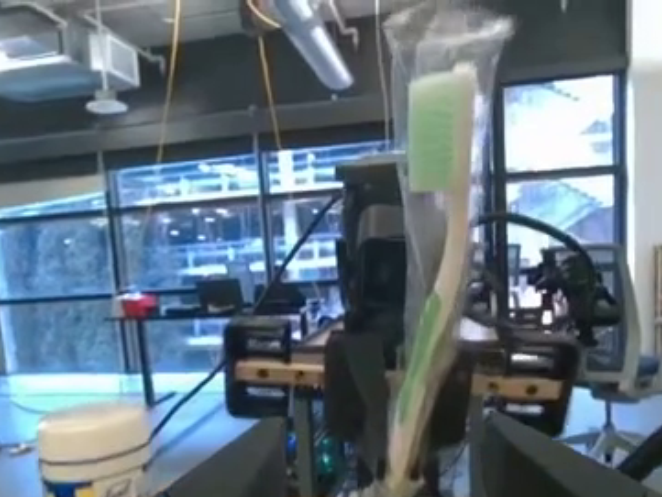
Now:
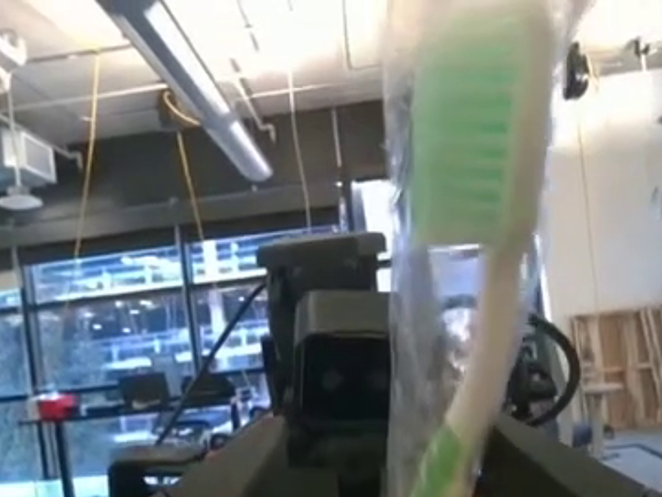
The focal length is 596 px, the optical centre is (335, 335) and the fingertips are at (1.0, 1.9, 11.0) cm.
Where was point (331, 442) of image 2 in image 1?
[383, 318]
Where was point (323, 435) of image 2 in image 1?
[377, 313]
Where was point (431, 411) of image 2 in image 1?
[426, 283]
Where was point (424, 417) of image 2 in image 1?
[422, 288]
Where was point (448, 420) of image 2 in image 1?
[436, 288]
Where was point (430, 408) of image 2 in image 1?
[424, 281]
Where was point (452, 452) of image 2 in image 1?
[436, 310]
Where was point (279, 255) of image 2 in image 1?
[354, 173]
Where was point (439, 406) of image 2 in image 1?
[431, 279]
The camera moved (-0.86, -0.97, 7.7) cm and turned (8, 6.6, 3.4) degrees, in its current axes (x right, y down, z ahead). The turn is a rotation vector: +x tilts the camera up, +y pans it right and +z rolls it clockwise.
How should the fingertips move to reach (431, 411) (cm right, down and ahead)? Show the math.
Same point in image 1: (426, 283)
Lens distortion: small
Corrected for the turn = (426, 283) rotated by (-8, -6.6, -3.4) degrees = (356, 363)
Disparity in x = 356 − 431 = -75 px
Pixels from centre = 356 − 335 = 21 px
Depth = (focal length × move right − pixels from centre × move ahead) / disparity = (596 × (-0.86) − 21 × 7.7) / (-75) = (-512.56 − 161.7) / (-75) = -674.26 / (-75) = 9.0 cm
Right of the camera = (x − centre x) × depth / focal length = (431 − 335) × 9.0 / 596 = 1.4 cm
Down from the camera = (y − centre y) × depth / focal length = (411 − 335) × 9.0 / 596 = 1.1 cm
Offset = (right, down, depth) − fingertips = (1.4, 1.1, 9.0) − (1.0, 1.9, 11.0) = (0.4, -0.8, -2.0) cm
If I closed now, would that point be between the fingertips? maybe
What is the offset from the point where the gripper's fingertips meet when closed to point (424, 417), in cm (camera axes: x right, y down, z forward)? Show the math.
Same point in image 1: (422, 288)
Lens distortion: small
Corrected for the turn = (422, 288) rotated by (-8, -6.6, -3.4) degrees = (352, 368)
Disparity in x = 352 − 424 = -72 px
Pixels from centre = 352 − 335 = 17 px
Depth = (focal length × move right − pixels from centre × move ahead) / disparity = (596 × (-0.86) − 17 × 7.7) / (-72) = (-512.56 − 130.9) / (-72) = -643.46 / (-72) = 8.9 cm
Right of the camera = (x − centre x) × depth / focal length = (424 − 335) × 8.9 / 596 = 1.3 cm
Down from the camera = (y − centre y) × depth / focal length = (417 − 335) × 8.9 / 596 = 1.2 cm
Offset = (right, down, depth) − fingertips = (1.3, 1.2, 8.9) − (1.0, 1.9, 11.0) = (0.3, -0.7, -2.1) cm
If I closed now, would that point be between the fingertips? maybe
